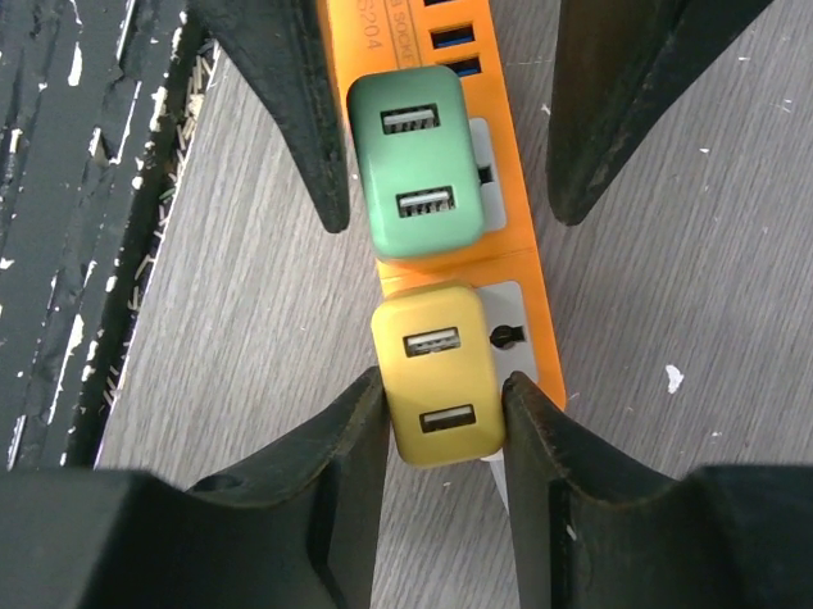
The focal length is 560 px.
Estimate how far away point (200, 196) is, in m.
0.193
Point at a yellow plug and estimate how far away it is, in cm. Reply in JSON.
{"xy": [428, 330], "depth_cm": 12.4}
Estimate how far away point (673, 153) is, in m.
0.197
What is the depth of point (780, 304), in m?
0.203
